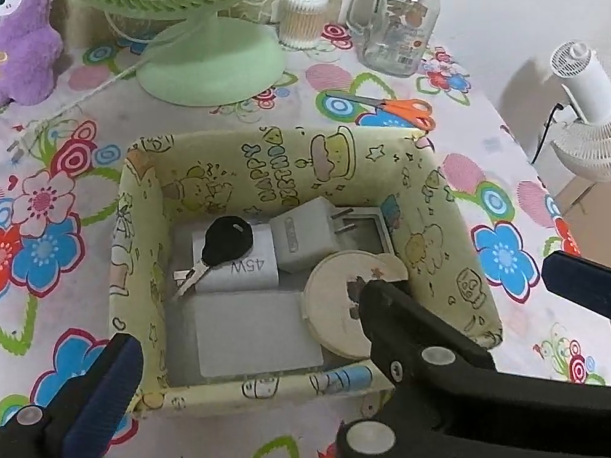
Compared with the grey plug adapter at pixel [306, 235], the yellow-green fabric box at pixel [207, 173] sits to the left in the photo.
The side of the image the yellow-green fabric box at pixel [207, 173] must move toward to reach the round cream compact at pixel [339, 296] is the right.
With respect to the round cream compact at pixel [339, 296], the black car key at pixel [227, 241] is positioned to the left in the frame.
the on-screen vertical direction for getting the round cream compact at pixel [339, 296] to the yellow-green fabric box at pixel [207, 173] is up
